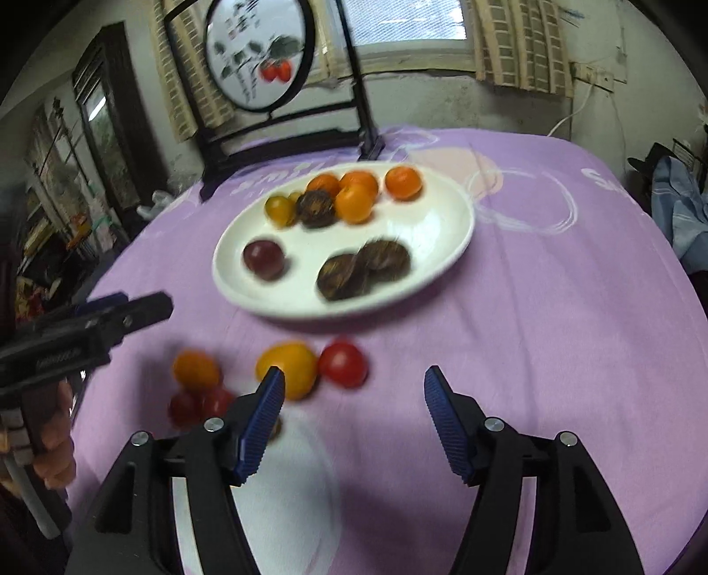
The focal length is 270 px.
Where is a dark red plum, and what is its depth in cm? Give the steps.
Location: (263, 258)
Edges: (252, 272), (279, 245)
Span in the image = sqrt((279 - 252)**2 + (272 - 245)**2) = 38 px
Real span ~ 3.3 cm
Distance = focal length * real span / span in the image = 270 * 3.3 / 38 = 23.4 cm
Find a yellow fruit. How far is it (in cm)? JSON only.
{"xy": [290, 366], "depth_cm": 15.5}
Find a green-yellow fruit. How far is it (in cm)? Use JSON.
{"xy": [280, 210], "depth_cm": 28.4}
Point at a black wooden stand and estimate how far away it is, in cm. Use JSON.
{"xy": [295, 146], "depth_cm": 42.9}
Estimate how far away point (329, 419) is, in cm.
15.7
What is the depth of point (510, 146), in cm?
35.0
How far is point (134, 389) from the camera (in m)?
0.193
